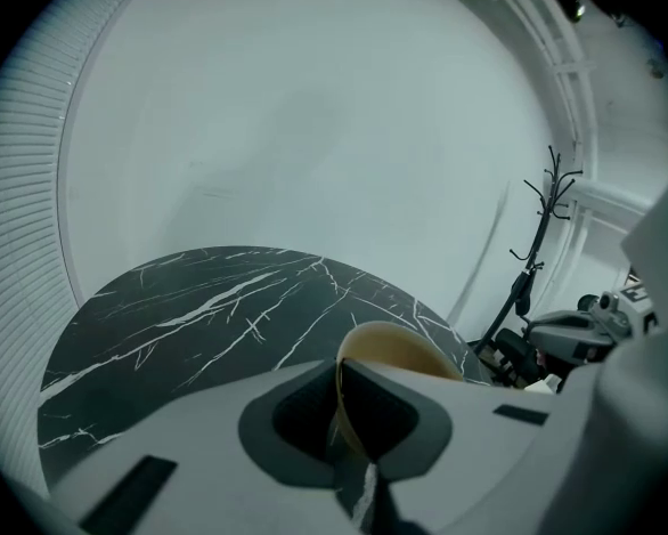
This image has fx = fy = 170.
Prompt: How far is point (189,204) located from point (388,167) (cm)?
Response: 75.7

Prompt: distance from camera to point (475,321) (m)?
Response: 1.262

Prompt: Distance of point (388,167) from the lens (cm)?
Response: 61.8

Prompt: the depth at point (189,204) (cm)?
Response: 48.4

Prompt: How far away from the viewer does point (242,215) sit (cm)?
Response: 55.7

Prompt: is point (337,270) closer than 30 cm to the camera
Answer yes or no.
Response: No

